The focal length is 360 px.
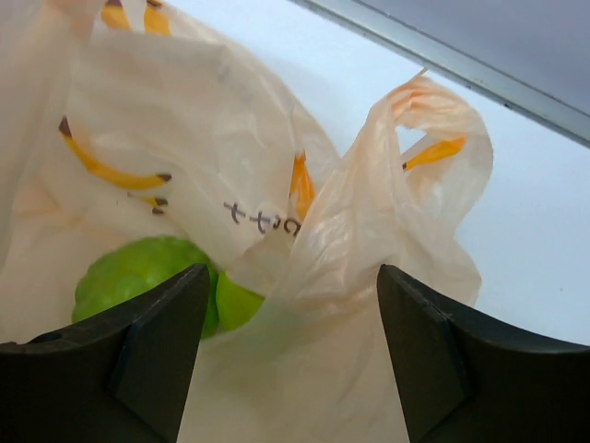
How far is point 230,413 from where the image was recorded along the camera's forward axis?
205 millimetres

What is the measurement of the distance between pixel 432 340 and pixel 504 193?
0.212 metres

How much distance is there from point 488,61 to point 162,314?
0.315 metres

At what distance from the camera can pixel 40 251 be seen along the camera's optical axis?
0.727ft

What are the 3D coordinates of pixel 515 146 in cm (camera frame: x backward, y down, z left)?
(-26.9, -5.5, -16.8)

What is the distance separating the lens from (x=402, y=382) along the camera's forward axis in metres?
0.114

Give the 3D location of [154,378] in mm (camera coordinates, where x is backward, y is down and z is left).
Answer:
(-94, 41, 36)

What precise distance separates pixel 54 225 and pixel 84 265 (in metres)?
0.032

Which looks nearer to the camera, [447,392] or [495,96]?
[447,392]

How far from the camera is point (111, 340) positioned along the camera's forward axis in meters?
0.073

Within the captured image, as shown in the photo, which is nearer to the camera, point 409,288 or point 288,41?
point 409,288

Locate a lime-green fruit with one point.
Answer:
(138, 277)

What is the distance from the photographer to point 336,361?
0.660ft

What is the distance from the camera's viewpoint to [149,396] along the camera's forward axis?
0.091 m

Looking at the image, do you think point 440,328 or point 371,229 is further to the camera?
point 371,229

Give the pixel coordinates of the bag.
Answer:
(359, 305)

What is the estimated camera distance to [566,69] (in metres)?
0.269

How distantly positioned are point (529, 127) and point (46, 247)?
1.143 ft

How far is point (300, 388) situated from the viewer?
204 mm
